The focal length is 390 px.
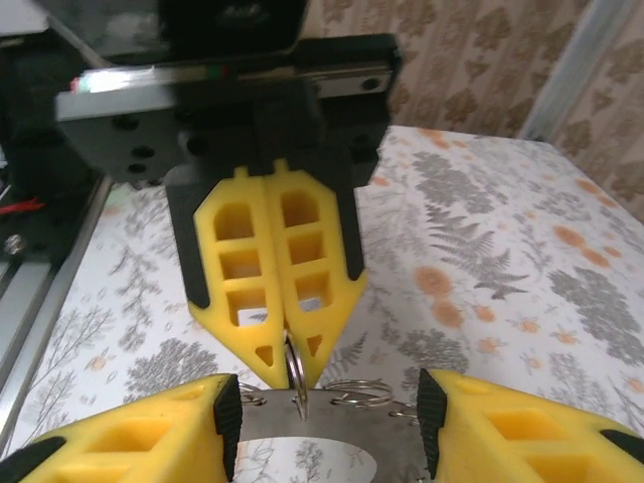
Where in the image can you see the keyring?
[387, 443]

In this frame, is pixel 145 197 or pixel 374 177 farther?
pixel 374 177

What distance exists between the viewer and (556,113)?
0.757 metres

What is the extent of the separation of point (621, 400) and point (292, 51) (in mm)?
381

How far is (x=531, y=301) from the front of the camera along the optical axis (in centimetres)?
39.7

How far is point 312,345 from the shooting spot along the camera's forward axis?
0.115 m

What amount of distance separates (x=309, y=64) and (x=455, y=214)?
0.407 m

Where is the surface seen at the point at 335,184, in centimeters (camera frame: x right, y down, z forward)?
(0.3, -1.6, 11.4)

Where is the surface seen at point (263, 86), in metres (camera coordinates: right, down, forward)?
(-0.017, -0.043, 0.108)

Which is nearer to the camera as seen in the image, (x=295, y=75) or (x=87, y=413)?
(x=295, y=75)

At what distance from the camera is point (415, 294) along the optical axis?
0.374 metres

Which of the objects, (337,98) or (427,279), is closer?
(337,98)

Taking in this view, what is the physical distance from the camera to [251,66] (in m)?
0.111

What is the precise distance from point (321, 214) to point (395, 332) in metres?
0.247

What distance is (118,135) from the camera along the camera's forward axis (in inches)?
4.35

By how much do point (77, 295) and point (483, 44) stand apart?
0.713 metres

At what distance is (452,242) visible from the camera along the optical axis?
44.8 centimetres

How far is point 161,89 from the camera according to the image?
10.5 cm
